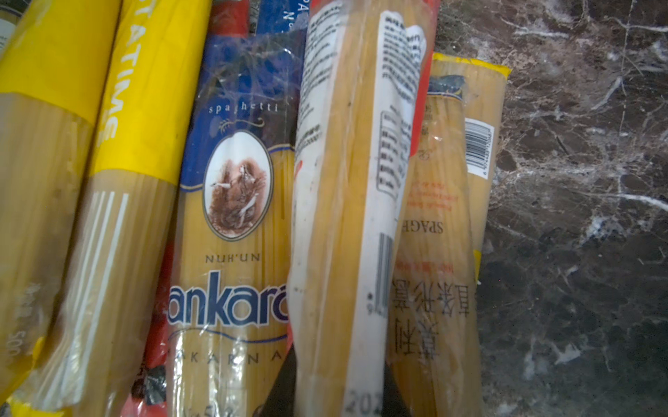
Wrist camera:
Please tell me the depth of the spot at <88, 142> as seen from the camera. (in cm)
It's about 13.0 cm away.
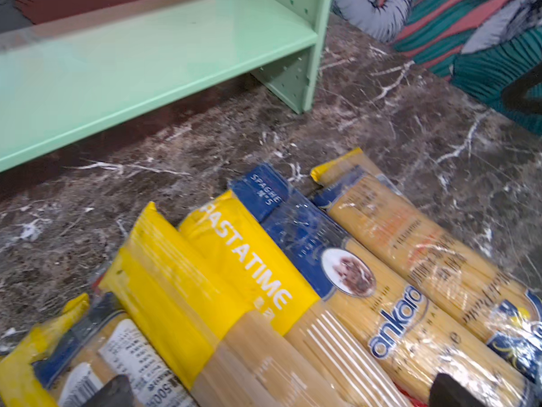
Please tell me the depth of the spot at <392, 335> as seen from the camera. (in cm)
It's about 25.2 cm away.
